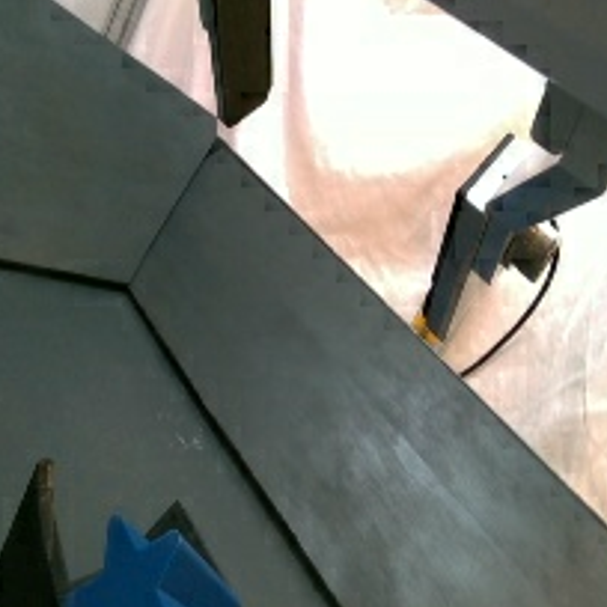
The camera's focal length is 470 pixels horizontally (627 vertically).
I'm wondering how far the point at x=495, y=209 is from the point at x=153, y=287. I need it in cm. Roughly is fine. My estimate is 45 centimeters.
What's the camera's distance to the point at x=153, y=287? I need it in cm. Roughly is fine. 51 centimeters, roughly.
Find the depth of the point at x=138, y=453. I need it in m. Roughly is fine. Looks like 0.35 meters.
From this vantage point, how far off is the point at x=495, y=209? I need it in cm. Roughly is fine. About 11 centimeters.
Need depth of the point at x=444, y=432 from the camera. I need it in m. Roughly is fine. The camera is 0.43 meters from the point at x=444, y=432.
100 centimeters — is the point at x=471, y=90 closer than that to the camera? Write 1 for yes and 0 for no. 1
